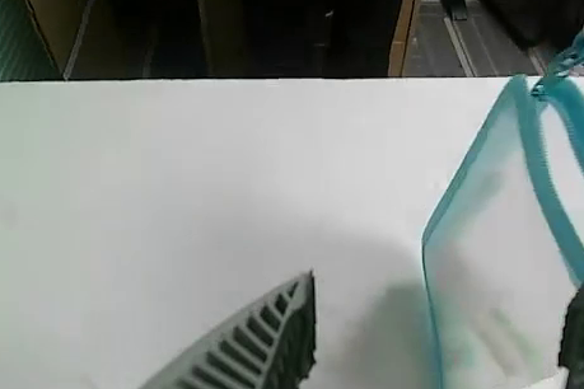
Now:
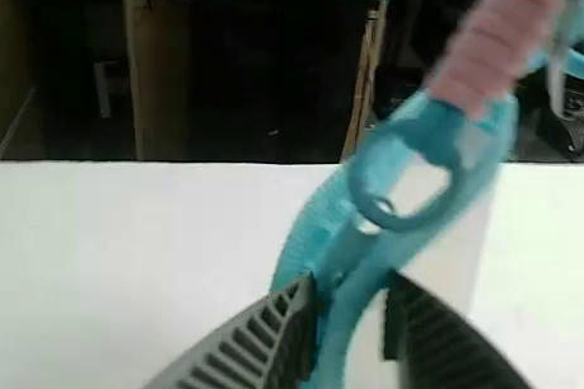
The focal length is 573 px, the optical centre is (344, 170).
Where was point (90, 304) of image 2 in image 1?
[197, 207]
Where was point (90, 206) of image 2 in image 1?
[185, 123]
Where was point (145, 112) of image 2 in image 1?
out of view
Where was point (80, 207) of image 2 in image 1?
[178, 124]
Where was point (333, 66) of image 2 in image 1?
out of view
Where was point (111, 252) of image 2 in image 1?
[206, 164]
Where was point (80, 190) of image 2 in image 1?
[175, 107]
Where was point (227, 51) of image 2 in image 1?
out of view
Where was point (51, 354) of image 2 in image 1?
[174, 245]
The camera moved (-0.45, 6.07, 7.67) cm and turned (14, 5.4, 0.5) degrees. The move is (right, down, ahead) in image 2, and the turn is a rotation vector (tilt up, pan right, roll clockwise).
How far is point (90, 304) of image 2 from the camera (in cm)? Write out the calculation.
Same point in image 1: (197, 207)
Lens distortion: small
Corrected for the turn = (197, 207) rotated by (-14, -5.4, -0.5) degrees = (130, 358)
Shift in y = 358 - 304 = 54 px
Pixels from centre = 358 - 170 = 188 px
Depth = (focal length · move down - pixels from centre · move ahead) / shift = (573 · 6.07 - 188 · 7.67) / 54 = (3478.11 - 1441.96) / 54 = 2036.15 / 54 = 37.7 cm
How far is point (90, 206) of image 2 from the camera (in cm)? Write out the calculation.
Same point in image 1: (185, 123)
Lens distortion: small
Corrected for the turn = (185, 123) rotated by (-14, -5.4, -0.5) degrees = (123, 267)
Shift in y = 267 - 206 = 61 px
Pixels from centre = 267 - 170 = 97 px
Depth = (focal length · move down - pixels from centre · move ahead) / shift = (573 · 6.07 - 97 · 7.67) / 61 = (3478.11 - 743.99) / 61 = 2734.12 / 61 = 44.8 cm
